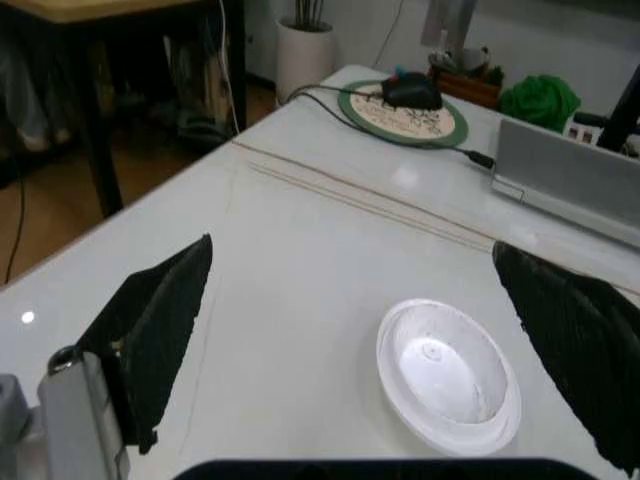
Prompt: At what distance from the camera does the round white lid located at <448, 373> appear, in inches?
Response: Roughly 9.0in.

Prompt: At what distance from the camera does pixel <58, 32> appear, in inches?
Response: Roughly 33.1in.

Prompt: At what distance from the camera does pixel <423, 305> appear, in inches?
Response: Roughly 9.8in.

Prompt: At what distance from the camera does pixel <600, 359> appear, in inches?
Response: Roughly 3.1in.

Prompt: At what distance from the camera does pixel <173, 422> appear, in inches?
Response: Roughly 7.4in.

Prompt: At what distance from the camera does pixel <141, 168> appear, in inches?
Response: Roughly 70.7in.

